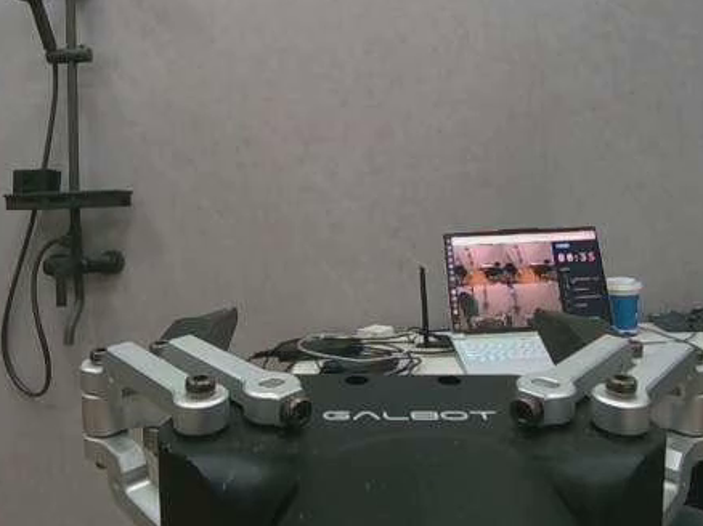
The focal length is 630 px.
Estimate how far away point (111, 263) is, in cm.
157.2
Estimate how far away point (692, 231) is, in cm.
157.8
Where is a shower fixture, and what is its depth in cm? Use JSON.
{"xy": [73, 116], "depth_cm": 156.2}
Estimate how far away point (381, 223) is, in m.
1.595
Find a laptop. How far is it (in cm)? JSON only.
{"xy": [522, 284], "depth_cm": 137.3}
